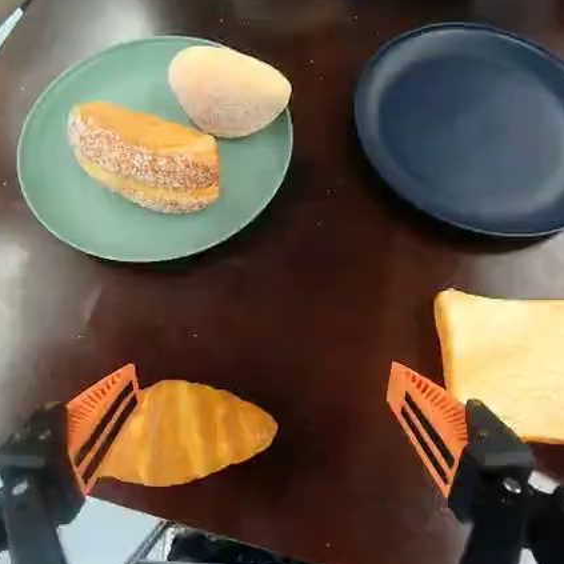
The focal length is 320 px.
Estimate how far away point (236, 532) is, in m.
0.224
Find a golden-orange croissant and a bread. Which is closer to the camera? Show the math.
Golden-orange croissant: at (187, 431), depth ≈ 20.5 cm
Bread: at (158, 162), depth ≈ 24.0 cm
Depths: 20.5 < 24.0
Closer: golden-orange croissant
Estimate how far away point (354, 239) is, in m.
0.287
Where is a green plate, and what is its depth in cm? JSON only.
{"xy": [80, 211], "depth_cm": 28.3}
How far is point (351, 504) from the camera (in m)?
0.229
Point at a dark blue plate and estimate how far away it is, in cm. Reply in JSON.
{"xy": [480, 127], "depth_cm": 31.4}
